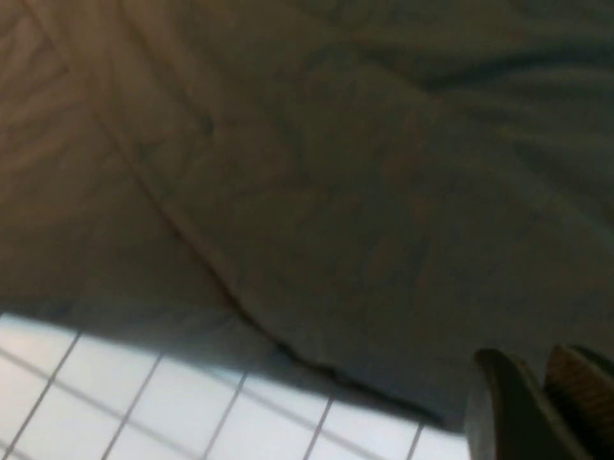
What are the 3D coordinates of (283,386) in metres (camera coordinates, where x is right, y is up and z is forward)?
(-0.013, -0.086, 0.318)

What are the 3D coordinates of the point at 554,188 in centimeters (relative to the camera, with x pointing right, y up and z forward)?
(14.9, 2.5, 34.7)

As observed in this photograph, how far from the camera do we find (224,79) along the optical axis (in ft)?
1.274

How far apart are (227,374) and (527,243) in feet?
0.617

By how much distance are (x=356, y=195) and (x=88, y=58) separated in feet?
0.677

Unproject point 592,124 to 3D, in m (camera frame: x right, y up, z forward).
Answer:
(0.177, 0.065, 0.360)

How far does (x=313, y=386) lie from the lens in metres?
0.316

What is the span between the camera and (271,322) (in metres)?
0.327

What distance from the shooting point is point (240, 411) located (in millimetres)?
315

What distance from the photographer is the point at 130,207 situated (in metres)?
0.361

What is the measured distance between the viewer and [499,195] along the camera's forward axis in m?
0.347

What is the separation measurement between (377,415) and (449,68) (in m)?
0.223

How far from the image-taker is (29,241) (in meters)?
0.357

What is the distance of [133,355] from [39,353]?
5.4 cm

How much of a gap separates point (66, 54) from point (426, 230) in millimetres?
268

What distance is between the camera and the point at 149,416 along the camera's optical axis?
31.8 centimetres

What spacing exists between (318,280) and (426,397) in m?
0.087

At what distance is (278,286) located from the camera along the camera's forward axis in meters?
0.335
